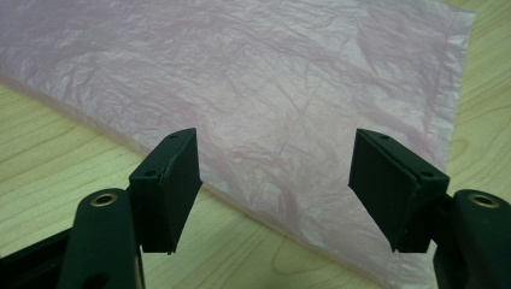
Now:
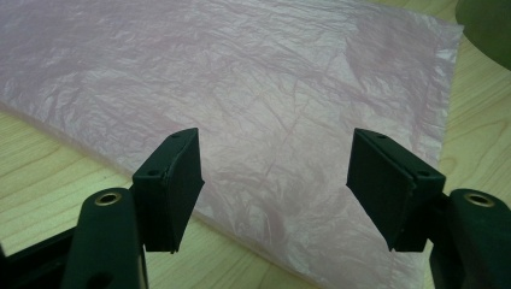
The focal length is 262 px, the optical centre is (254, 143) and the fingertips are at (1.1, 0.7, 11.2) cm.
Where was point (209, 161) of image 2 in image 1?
[222, 140]
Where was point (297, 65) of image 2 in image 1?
[308, 49]
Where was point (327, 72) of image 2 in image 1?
[338, 56]
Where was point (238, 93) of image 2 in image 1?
[250, 75]
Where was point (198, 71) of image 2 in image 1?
[210, 54]
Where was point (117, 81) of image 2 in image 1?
[131, 62]
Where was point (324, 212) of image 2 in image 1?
[337, 189]
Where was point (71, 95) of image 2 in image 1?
[86, 75]
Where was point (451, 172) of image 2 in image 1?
[462, 153]
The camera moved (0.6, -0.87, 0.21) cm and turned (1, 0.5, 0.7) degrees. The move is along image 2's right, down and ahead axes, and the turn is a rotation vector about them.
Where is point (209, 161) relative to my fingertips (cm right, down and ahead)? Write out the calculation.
Same point in image 1: (222, 140)
Lens distortion: small
Without the rotation = (222, 140) rotated by (-1, -0.5, -0.7) degrees = (220, 145)
Parallax in y = 145 - 161 = -16 px
Pixels from centre = 145 - 143 = 2 px
Depth = (focal length * move down - pixels from centre * move ahead) / parallax = (262 * (-0.87) - 2 * 0.21) / (-16) = (-227.94 - 0.42) / (-16) = -228.36 / (-16) = 14.3 cm
Right of the camera = (x - centre x) * depth / focal length = (209 - 254) * 14.3 / 262 = -2.5 cm
Down from the camera = (y - centre y) * depth / focal length = (161 - 143) * 14.3 / 262 = 1.0 cm
Offset = (right, down, depth) - fingertips = (-2.5, 1.0, 14.3) - (1.1, 0.7, 11.2) = (-3.6, 0.3, 3.1) cm
Would the fingertips close on that exact spot? no
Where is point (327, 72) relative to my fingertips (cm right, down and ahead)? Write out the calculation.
Same point in image 1: (338, 56)
Lens distortion: small
Without the rotation = (338, 56) rotated by (-1, -0.5, -0.7) degrees = (334, 60)
Parallax in y = 60 - 72 = -12 px
Pixels from centre = 60 - 143 = -83 px
Depth = (focal length * move down - pixels from centre * move ahead) / parallax = (262 * (-0.87) - (-83) * 0.21) / (-12) = (-227.94 - (-17.43)) / (-12) = -210.51 / (-12) = 17.5 cm
Right of the camera = (x - centre x) * depth / focal length = (327 - 254) * 17.5 / 262 = 4.9 cm
Down from the camera = (y - centre y) * depth / focal length = (72 - 143) * 17.5 / 262 = -4.7 cm
Offset = (right, down, depth) - fingertips = (4.9, -4.7, 17.5) - (1.1, 0.7, 11.2) = (3.8, -5.4, 6.3) cm
Would the fingertips close on that exact spot? no
